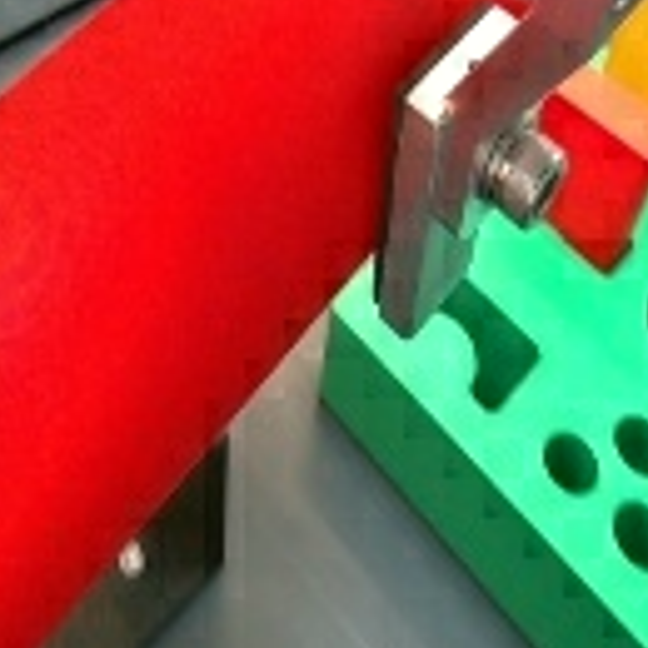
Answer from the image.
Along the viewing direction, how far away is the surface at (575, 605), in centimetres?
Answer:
approx. 29.5 centimetres
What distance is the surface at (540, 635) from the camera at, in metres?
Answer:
approx. 0.317 metres
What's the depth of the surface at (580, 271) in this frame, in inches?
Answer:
approx. 14.3 inches
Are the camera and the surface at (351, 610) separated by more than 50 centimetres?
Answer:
no
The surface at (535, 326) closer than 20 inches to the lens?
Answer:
yes
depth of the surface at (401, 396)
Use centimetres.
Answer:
approx. 32.4 centimetres
